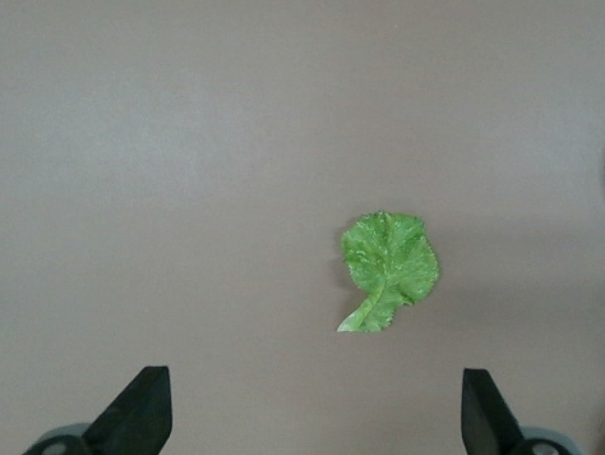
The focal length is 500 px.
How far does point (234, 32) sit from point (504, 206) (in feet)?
1.33

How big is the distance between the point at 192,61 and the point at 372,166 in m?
0.26

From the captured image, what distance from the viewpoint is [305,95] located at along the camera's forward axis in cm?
61.2

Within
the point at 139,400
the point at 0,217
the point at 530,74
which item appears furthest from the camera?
the point at 0,217

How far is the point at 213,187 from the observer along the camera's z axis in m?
0.63

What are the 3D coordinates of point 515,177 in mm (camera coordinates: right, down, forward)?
(273, -65, 611)

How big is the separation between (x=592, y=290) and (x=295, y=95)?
46.3 cm

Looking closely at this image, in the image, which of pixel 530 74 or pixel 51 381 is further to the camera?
pixel 51 381

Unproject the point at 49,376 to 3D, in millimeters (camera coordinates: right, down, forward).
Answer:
(-318, 187, 658)

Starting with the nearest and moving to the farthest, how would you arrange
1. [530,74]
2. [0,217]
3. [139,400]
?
[139,400] < [530,74] < [0,217]

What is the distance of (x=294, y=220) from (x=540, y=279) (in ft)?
1.08

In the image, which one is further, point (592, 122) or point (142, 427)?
point (592, 122)

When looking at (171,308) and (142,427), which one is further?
(171,308)

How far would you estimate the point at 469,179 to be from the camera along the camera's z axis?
24.18 inches

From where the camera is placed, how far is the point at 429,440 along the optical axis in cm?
64.8

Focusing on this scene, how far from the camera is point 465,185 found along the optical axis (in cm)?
61.5

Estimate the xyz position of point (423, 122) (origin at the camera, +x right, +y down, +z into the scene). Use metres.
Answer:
(0.152, -0.133, 0.609)

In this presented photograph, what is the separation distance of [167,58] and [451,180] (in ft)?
1.26

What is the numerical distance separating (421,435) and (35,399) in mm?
497

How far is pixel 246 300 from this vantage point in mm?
640

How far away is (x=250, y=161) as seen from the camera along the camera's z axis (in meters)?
0.62

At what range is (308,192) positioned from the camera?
624 millimetres

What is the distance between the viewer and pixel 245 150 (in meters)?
0.62
